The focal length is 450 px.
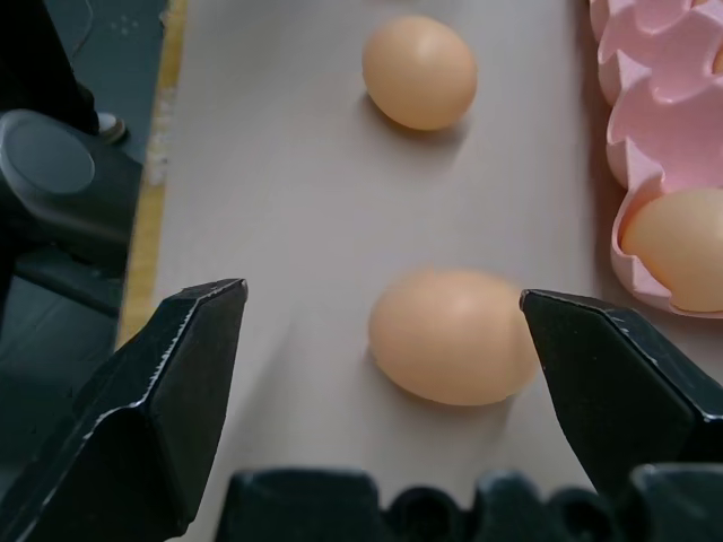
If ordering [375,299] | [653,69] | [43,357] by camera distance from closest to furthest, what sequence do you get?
[375,299], [653,69], [43,357]

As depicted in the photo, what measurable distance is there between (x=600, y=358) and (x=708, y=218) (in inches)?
3.62

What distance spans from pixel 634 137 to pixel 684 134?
20mm

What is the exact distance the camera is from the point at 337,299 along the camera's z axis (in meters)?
0.148

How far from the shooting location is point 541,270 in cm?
16.0

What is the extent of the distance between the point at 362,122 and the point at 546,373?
0.131 metres

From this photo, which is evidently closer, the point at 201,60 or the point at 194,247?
the point at 194,247

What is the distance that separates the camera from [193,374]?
6.8 cm

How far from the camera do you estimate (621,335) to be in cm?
6.9

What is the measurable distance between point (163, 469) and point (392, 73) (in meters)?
0.152

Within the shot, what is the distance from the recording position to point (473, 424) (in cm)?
13.0

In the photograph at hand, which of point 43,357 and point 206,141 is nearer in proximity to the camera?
point 206,141

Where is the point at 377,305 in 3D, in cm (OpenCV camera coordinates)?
(0.7, 1.1, 13.1)

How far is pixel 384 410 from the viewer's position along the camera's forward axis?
13.1 cm

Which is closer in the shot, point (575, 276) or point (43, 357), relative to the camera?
point (575, 276)

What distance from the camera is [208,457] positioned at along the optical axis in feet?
0.245

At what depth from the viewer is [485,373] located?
11.2 centimetres

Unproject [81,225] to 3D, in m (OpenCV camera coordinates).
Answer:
(-0.220, -0.035, 0.357)

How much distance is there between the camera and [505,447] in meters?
0.126

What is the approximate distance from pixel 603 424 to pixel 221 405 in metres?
0.066

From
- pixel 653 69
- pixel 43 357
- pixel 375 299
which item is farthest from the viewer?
pixel 43 357

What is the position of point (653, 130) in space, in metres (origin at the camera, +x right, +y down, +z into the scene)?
(0.115, -0.053, 0.170)

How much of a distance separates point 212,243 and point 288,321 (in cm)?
4.1
